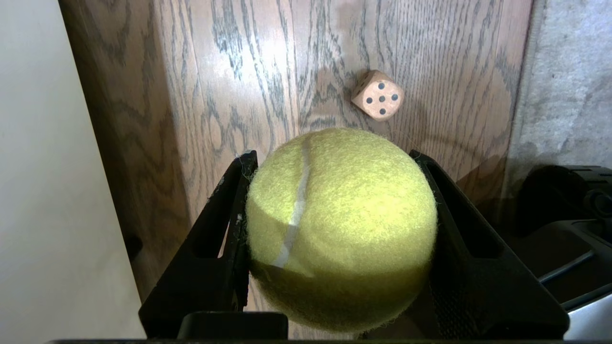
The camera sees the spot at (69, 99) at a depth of 28.6 cm.
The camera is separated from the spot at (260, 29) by 38.6 cm.
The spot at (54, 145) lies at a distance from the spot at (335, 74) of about 31.0 cm.
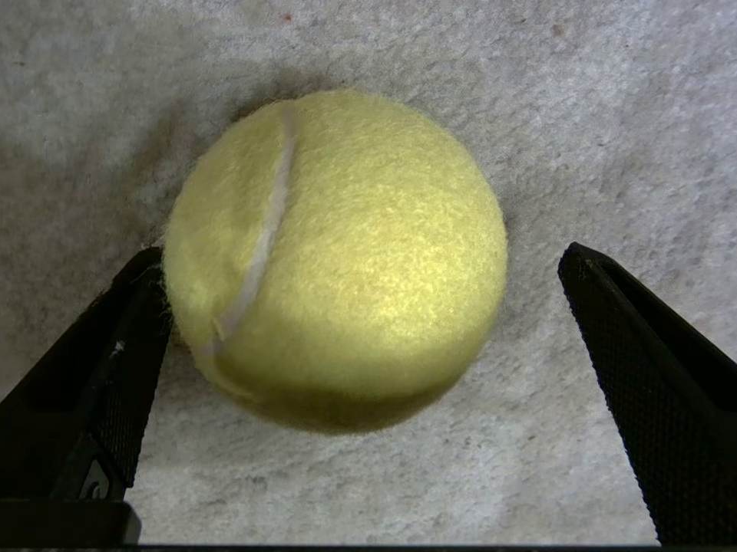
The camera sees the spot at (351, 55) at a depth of 14.6 cm.
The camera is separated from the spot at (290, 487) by 20.5 cm.
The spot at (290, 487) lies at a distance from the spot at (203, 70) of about 16.1 cm.
